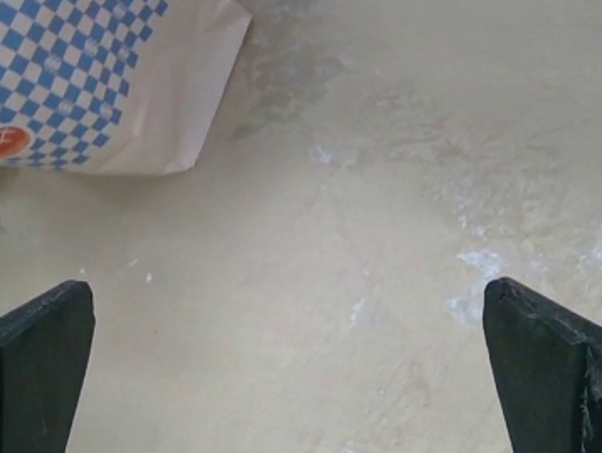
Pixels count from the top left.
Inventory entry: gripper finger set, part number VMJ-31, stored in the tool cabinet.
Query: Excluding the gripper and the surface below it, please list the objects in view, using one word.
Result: Bag
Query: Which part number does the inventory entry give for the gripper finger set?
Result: Part number VMJ-31
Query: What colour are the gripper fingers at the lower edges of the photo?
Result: The gripper fingers are black.
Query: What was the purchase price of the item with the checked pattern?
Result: The photo cannot show that.
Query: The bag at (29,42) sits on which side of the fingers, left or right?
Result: Left.
